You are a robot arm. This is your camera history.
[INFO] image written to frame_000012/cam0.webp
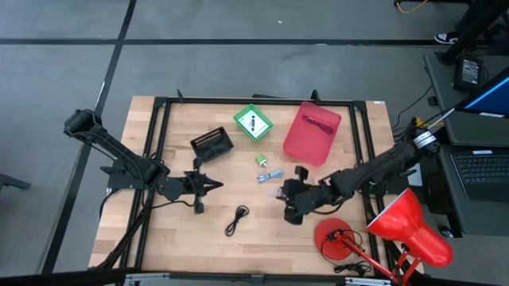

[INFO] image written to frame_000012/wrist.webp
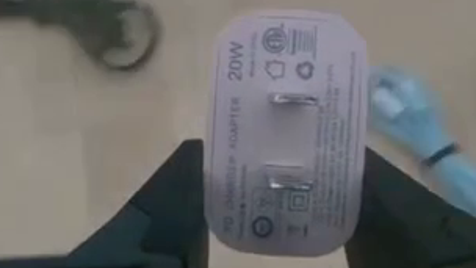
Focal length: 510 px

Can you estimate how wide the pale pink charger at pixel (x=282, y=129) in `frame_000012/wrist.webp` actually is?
0.027 m.
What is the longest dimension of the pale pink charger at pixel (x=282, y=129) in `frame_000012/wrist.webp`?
0.044 m.
